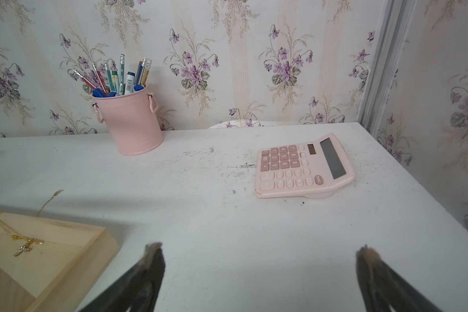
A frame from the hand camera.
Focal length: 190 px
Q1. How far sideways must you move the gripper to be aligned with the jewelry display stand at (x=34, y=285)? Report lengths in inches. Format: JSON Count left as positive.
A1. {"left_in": 9.2}

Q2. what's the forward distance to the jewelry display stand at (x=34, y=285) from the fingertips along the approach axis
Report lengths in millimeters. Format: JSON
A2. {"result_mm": 55}

